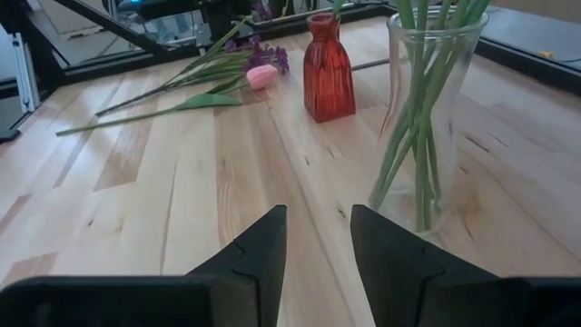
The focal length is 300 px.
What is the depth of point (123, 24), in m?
0.578
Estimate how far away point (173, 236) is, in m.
0.247
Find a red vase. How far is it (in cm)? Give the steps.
Location: (328, 81)
Edges: (303, 69), (350, 64)
Size in the image = √((350 − 303)² + (69 − 64)²) = 47 px
Physical size ≈ 5.4 cm
Distance from the camera = focal length × physical size / size in the image = 300 × 5.4 / 47 = 34.5 cm
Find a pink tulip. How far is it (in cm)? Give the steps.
Location: (260, 75)
Edges: (249, 82), (276, 70)
Size in the image = √((276 − 249)² + (82 − 70)²) = 30 px
Physical size ≈ 4.7 cm
Distance from the camera = focal length × physical size / size in the image = 300 × 4.7 / 30 = 47.0 cm
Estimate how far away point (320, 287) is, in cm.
19.6
